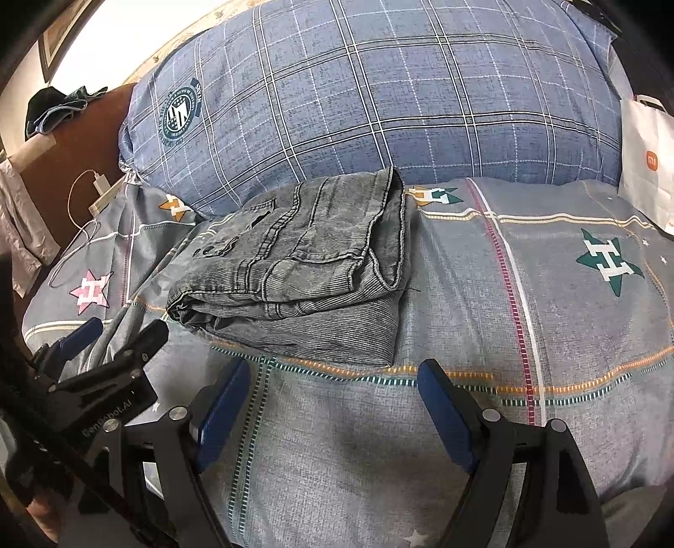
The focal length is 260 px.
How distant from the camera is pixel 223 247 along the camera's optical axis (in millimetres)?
253

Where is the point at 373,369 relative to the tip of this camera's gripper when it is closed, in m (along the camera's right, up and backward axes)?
(0.027, -0.020, -0.051)

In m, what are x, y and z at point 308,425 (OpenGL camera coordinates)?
(-0.018, -0.094, -0.164)

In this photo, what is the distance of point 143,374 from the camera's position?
0.353 feet

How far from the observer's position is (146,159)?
1.535 ft

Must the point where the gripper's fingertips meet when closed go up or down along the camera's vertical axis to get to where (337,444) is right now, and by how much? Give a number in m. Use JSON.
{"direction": "down", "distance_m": 0.064}

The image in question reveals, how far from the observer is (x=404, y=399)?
0.16 metres

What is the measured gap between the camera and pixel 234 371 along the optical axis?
99 millimetres

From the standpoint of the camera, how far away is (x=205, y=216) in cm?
54.1

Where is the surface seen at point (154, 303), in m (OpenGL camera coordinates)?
(-0.291, -0.020, -0.348)

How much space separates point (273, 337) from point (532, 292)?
23.2 centimetres

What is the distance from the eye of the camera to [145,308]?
340 mm

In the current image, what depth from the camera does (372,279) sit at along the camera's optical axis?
18.3cm

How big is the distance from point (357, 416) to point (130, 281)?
46.5 centimetres

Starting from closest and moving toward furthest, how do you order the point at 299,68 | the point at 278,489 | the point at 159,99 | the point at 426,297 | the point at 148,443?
1. the point at 148,443
2. the point at 278,489
3. the point at 426,297
4. the point at 299,68
5. the point at 159,99

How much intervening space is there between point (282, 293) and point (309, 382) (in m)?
0.07

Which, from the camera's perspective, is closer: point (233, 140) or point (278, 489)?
point (278, 489)

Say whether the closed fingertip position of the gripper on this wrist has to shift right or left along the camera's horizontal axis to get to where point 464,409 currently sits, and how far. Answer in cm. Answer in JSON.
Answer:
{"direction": "right", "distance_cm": 4.4}

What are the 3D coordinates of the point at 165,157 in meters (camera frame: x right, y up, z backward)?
(-0.402, 0.319, -0.461)

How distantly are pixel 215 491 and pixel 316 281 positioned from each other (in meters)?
0.18

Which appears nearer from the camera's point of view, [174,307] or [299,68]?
[174,307]

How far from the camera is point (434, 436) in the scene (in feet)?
0.45

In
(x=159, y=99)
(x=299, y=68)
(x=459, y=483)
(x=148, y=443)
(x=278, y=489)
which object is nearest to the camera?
(x=148, y=443)

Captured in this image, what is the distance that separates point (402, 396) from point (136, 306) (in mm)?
407

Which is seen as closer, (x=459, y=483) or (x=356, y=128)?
(x=459, y=483)

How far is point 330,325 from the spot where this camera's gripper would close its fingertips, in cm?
6.1

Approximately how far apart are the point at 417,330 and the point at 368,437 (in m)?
0.09
